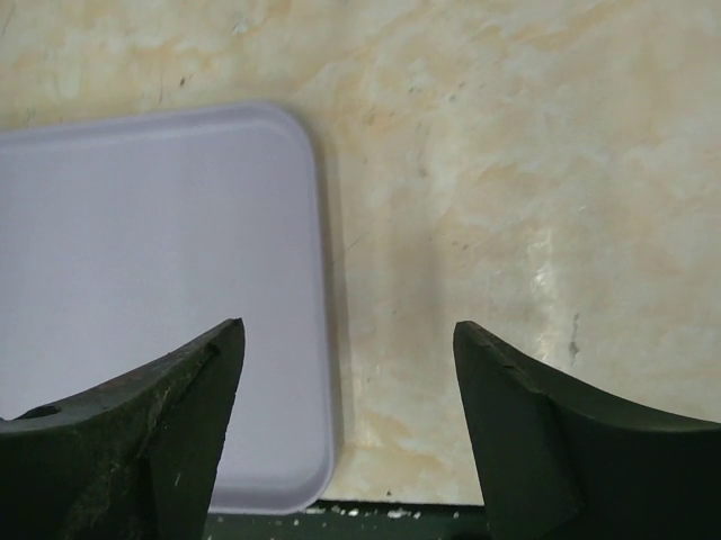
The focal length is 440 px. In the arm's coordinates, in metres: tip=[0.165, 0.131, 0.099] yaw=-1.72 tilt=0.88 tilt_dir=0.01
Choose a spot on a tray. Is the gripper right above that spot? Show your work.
Tray: pixel (153, 227)
Spot straight below the gripper: (382, 310)
Gap right in the image: about -0.132 m
Gap up in the image: about 0.045 m
Image right, in the arm's axes = (cos(yaw), sin(yaw)) = (cos(-1.72), sin(-1.72)) = (-0.149, -0.989)
Image up, in the arm's axes = (-sin(yaw), cos(yaw)) = (0.989, -0.149)
Move = gap right * image right + gap up * image up = -0.132 * (-0.149, -0.989) + 0.045 * (0.989, -0.149) = (0.064, 0.124) m
New position = tip + move = (0.165, 0.131) + (0.064, 0.124) = (0.229, 0.255) m
Distance to move = sqrt(0.064^2 + 0.124^2) = 0.140 m
Lined up (within 0.02 m)? 0.140 >= 0.02, so no
